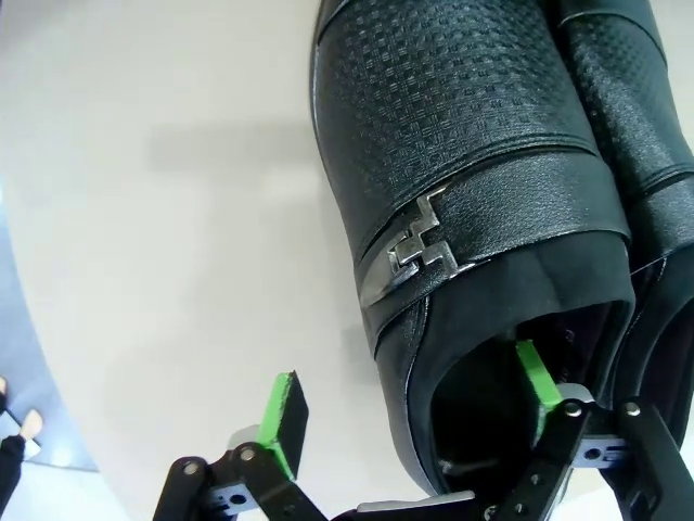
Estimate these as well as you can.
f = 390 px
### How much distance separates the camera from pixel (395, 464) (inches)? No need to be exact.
It's about 9 inches away.

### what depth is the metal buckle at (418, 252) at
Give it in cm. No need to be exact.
It's roughly 10 centimetres from the lens.

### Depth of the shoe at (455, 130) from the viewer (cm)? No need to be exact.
10 centimetres.

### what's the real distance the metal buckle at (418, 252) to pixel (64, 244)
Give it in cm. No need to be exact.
It's about 16 centimetres.

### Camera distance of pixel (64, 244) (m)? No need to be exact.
Somewhere near 0.15 metres.

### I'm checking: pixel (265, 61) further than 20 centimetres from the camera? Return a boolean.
False

